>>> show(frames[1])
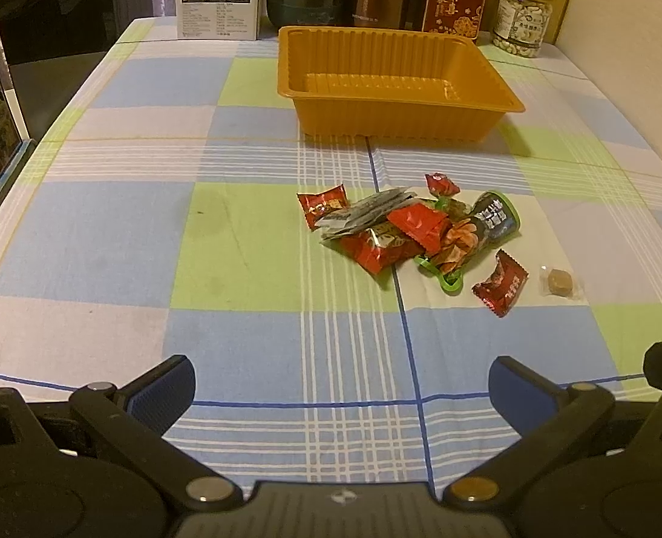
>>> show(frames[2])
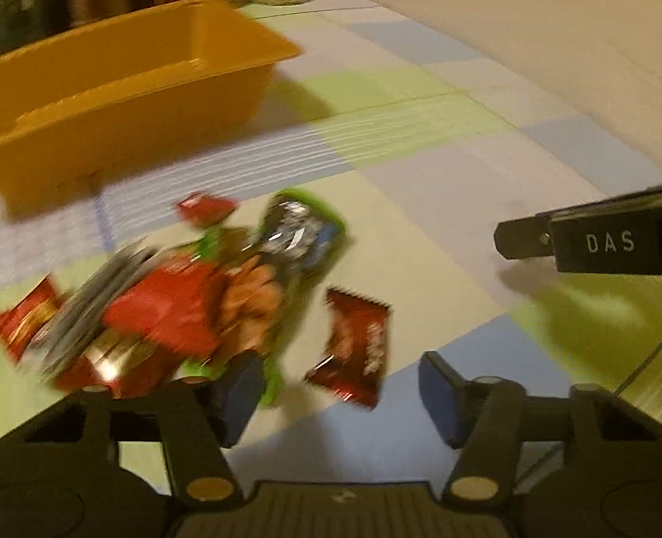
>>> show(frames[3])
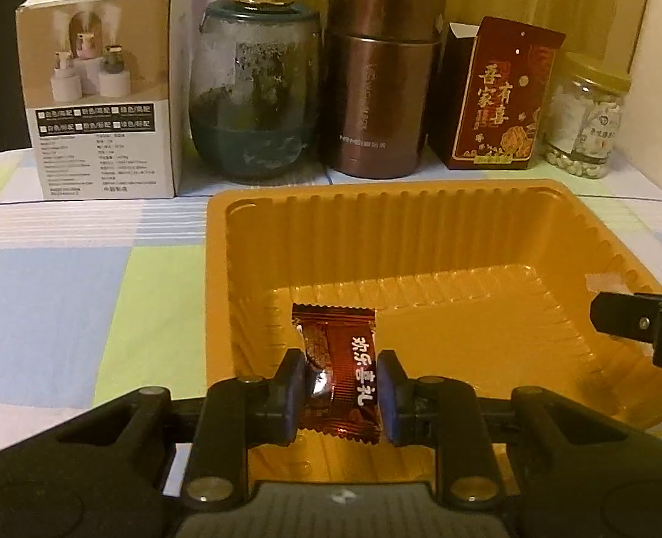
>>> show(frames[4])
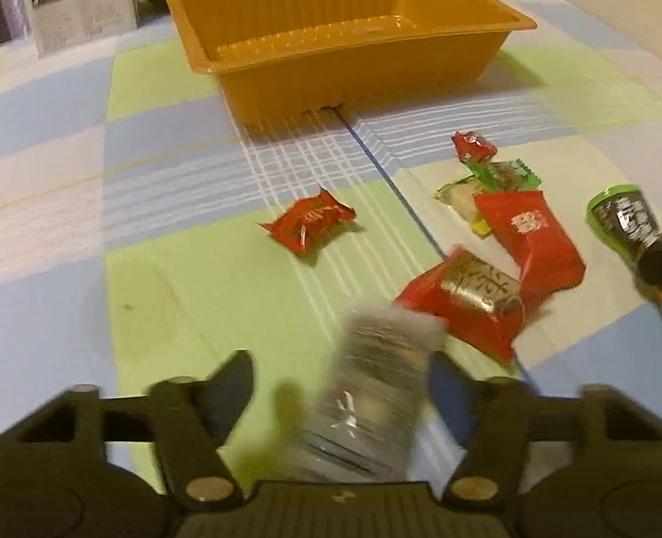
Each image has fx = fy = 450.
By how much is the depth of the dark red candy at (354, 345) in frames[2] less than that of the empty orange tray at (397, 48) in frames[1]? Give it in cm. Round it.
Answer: 37 cm
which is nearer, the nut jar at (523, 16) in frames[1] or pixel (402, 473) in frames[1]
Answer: pixel (402, 473) in frames[1]
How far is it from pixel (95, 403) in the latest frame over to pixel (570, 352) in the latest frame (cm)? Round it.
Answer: 20 cm
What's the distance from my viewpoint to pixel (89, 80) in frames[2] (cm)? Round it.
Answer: 38 cm
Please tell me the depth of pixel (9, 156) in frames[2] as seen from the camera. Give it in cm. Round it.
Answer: 24 cm
